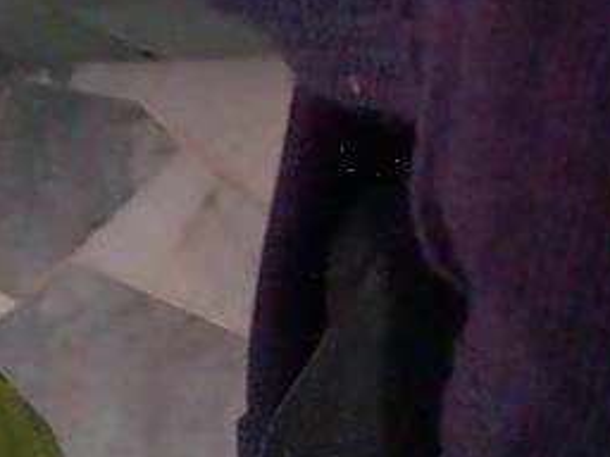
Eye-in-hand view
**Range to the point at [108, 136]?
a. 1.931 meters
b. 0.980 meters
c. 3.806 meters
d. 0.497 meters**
b.

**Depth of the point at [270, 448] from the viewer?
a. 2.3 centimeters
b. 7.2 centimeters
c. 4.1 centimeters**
b.

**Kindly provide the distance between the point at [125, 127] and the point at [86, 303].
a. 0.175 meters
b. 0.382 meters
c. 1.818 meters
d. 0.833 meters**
a.

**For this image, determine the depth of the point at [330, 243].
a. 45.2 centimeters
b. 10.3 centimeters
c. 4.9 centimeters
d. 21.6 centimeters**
b.

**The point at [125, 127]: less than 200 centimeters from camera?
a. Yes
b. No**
a.

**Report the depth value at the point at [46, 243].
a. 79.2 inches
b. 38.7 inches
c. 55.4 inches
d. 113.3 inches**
b.

